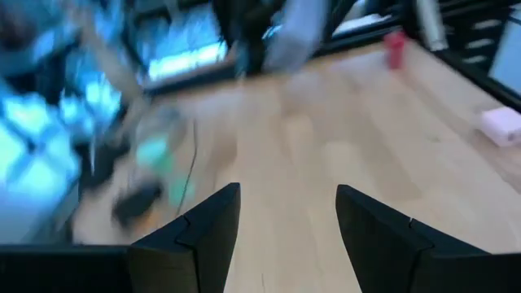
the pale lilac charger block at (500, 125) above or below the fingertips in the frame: above
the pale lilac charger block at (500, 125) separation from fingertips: 0.377 metres
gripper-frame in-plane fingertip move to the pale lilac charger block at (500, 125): 0.295 metres to the right / 0.031 metres down
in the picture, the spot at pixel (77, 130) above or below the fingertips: above
